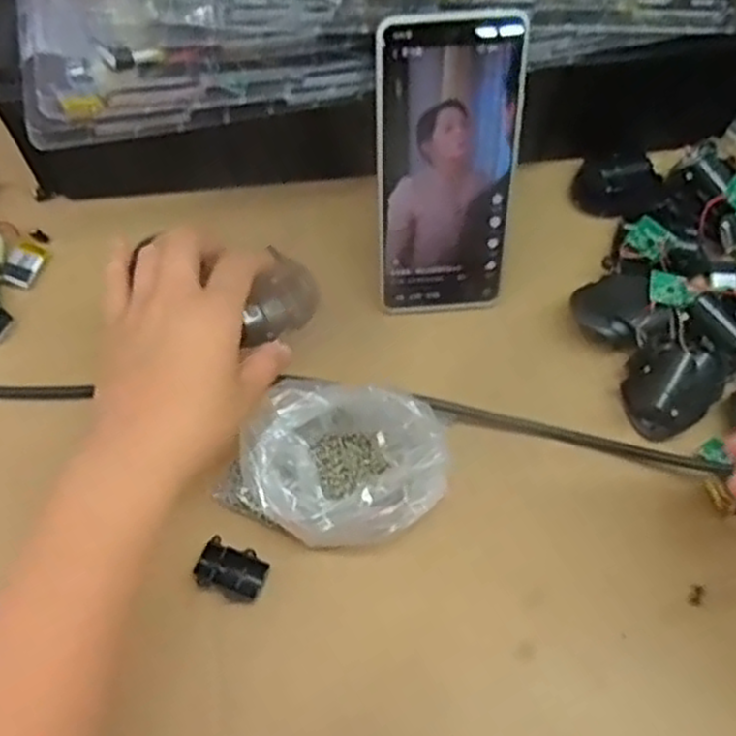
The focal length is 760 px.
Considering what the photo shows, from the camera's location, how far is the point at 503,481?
0.468 meters

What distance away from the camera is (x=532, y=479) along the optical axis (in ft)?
1.529

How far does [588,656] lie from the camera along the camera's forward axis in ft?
1.442

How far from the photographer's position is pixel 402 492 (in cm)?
40.2

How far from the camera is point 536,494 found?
1.524 ft

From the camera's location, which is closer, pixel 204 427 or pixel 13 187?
pixel 204 427

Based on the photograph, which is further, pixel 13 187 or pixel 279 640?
pixel 13 187

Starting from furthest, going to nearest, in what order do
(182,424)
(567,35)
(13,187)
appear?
(13,187)
(567,35)
(182,424)

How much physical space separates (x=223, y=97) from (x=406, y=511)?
246mm

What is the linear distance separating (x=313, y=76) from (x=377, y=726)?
372mm

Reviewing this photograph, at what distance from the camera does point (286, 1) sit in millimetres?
415

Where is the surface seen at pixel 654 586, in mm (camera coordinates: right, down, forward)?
(167, 129, 440)

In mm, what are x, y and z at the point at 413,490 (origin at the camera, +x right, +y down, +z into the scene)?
(24, 67, 407)

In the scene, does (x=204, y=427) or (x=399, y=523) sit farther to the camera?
(x=399, y=523)

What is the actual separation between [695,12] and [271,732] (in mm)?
457

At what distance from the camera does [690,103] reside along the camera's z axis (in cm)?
56.4

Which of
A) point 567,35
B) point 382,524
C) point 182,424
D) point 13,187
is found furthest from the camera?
point 13,187

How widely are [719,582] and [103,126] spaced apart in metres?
0.426

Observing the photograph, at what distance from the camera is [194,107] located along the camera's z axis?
428 mm

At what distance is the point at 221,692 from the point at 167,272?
0.755 ft

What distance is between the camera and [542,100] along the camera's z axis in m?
0.558

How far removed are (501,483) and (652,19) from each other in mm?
269

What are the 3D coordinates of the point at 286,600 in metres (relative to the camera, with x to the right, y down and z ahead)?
(-0.049, 0.141, 0.442)
